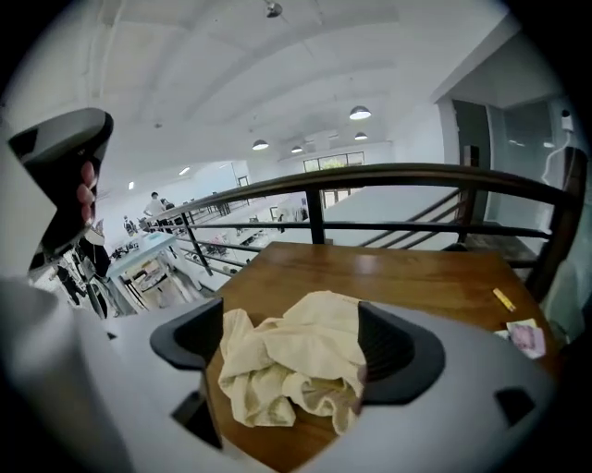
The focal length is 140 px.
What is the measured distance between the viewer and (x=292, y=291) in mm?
369

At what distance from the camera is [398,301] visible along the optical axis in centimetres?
25.8

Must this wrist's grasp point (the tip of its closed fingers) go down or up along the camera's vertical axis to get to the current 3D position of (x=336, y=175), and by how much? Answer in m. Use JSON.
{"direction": "up", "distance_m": 0.278}

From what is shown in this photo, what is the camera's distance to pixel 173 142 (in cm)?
278.8

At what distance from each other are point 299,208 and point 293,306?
27.864ft

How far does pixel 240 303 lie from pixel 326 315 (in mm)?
236

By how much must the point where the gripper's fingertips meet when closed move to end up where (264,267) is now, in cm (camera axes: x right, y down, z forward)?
(-7.8, 6.0, 39.0)

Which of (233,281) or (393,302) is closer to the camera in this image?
(393,302)

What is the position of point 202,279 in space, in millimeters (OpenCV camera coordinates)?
(-1071, 542, 1561)

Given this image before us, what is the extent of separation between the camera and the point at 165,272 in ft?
3.76

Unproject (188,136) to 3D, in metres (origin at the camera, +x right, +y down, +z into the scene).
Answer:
(-2.926, -2.966, 3.073)

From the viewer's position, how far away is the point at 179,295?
149.1 cm

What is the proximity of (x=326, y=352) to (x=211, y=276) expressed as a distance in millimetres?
1747

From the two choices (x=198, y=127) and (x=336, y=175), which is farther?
(x=198, y=127)

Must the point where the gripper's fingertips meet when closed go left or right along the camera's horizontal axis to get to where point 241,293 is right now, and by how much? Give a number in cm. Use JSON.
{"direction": "left", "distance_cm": 13.1}

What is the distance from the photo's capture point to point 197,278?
1590mm

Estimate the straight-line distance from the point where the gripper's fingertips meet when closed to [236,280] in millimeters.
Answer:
400

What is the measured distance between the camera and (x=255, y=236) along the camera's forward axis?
21.904ft

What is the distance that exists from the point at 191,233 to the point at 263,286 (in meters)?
1.35

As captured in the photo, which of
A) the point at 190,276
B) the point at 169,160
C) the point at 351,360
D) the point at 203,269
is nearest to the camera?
the point at 351,360

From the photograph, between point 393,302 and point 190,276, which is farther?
point 190,276

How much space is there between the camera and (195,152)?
3.44m

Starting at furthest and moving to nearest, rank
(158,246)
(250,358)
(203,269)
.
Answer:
1. (203,269)
2. (158,246)
3. (250,358)

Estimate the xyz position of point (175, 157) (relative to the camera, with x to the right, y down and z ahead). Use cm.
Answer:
(-314.7, -222.4, 298.3)

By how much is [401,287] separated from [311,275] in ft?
0.83

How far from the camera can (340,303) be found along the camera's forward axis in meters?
0.27

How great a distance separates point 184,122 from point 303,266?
5.13m
